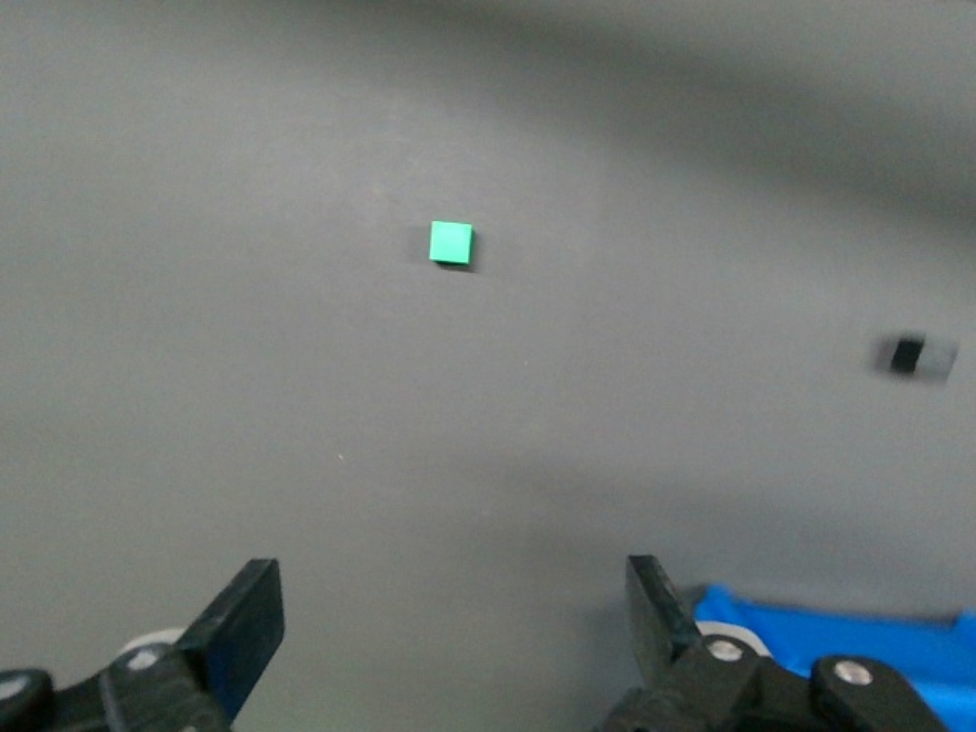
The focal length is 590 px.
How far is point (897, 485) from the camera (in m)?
0.607
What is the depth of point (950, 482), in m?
0.606
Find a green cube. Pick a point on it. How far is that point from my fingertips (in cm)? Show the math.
Where the fingertips would meet: at (455, 596), depth ~ 16.4 cm
Green cube: at (452, 237), depth ~ 54.2 cm
Forward = object depth - fingertip depth = 54.2 - 16.4 = 37.8 cm
Right of the fingertips ~ -2.7 cm
Down from the fingertips ~ -18.6 cm
Total distance = sqrt(forward**2 + right**2 + down**2) = sqrt(37.8**2 + (-2.7)**2 + (-18.6)**2) = 42.2 cm
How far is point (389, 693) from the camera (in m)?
0.637
